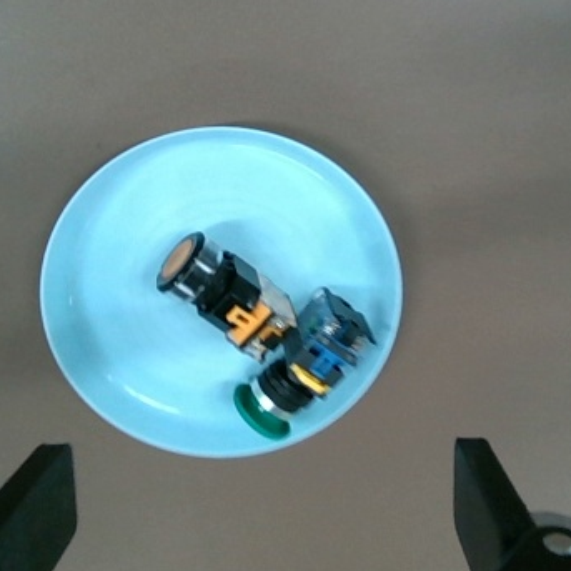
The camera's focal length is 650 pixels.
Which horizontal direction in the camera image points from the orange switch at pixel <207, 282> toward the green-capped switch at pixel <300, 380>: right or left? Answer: right
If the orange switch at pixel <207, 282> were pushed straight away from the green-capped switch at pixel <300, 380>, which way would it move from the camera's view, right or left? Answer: left
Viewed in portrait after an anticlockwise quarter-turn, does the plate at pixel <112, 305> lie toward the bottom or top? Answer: bottom
